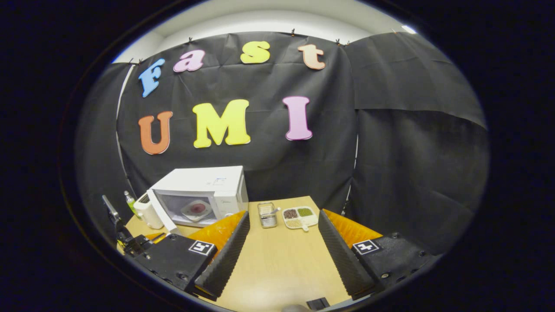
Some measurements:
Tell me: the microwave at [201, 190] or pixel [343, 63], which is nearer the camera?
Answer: the microwave at [201, 190]
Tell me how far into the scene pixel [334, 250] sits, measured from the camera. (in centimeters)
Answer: 8.2 centimeters
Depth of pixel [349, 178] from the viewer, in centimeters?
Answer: 99.8 centimeters
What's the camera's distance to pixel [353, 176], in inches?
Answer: 38.6 inches
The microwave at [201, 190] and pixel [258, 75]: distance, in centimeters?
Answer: 80.0 centimeters
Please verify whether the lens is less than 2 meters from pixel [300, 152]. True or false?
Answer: true
